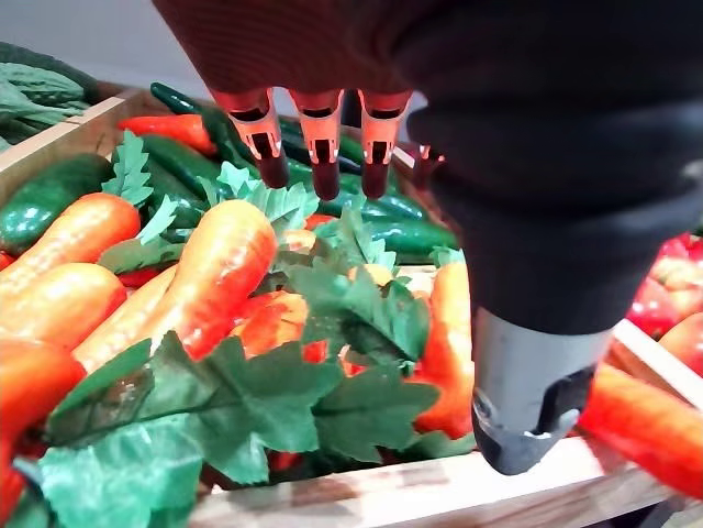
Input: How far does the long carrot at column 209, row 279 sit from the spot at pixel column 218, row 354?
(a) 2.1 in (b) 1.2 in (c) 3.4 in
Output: c
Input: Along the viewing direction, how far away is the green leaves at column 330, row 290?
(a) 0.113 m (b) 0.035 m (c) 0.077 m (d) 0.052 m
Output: a
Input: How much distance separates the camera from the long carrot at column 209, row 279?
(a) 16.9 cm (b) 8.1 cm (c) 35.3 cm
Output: a
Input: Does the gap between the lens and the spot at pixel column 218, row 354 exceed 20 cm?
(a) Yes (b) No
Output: b
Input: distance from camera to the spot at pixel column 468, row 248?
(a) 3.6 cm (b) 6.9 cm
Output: b
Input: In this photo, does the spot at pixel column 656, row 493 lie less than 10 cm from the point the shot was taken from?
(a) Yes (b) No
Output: b
